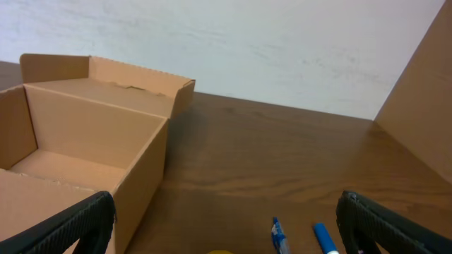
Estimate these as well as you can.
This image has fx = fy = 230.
the box at (85, 115) lateral offset from the fingertips: 18.1 centimetres left
the box at (85, 115) forward offset from the jaw tips along the approach axis: 20.1 centimetres
